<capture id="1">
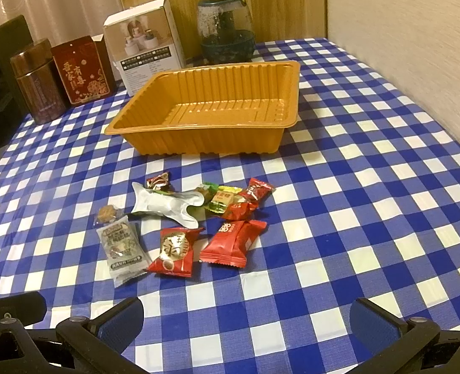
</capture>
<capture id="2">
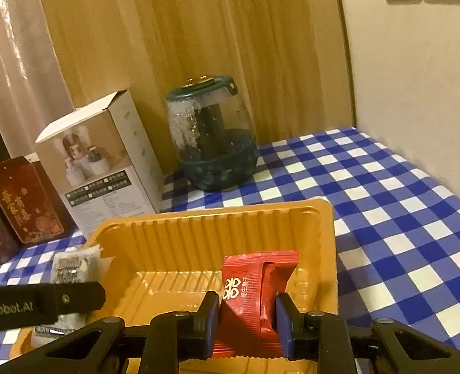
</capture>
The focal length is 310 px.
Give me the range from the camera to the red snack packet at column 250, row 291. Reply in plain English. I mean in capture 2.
The distance from the camera to the red snack packet at column 250, row 291 is 14.0 centimeters.
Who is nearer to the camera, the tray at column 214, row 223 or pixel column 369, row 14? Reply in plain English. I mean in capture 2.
Of the tray at column 214, row 223 and pixel column 369, row 14, nearest the camera position is the tray at column 214, row 223.
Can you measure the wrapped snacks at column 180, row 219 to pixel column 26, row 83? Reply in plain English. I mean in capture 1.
In the real scene, the wrapped snacks at column 180, row 219 and pixel column 26, row 83 are separated by 57.8 centimeters, point to point.
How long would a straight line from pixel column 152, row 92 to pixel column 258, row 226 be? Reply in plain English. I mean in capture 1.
The Euclidean distance from pixel column 152, row 92 to pixel column 258, row 226 measures 35.2 centimeters.
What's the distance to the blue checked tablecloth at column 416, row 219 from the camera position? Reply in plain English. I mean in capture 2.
The camera depth at the blue checked tablecloth at column 416, row 219 is 32.5 centimeters.
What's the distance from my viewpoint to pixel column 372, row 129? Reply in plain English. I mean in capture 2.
Judging by eye, pixel column 372, row 129 is 54.7 centimeters from the camera.
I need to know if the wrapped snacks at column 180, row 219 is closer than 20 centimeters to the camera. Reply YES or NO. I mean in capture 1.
NO
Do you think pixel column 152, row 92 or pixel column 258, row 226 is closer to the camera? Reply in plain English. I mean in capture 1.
Of pixel column 152, row 92 and pixel column 258, row 226, the camera is closer to pixel column 258, row 226.
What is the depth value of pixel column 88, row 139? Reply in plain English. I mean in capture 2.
The z-distance from the camera to pixel column 88, row 139 is 40.3 centimeters.
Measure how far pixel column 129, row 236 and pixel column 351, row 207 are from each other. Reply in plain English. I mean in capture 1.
Measured in 3D, the distance from pixel column 129, row 236 to pixel column 351, row 207 is 25.7 centimeters.
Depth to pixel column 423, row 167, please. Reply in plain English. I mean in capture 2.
The range from the camera to pixel column 423, row 167 is 41.3 centimeters.
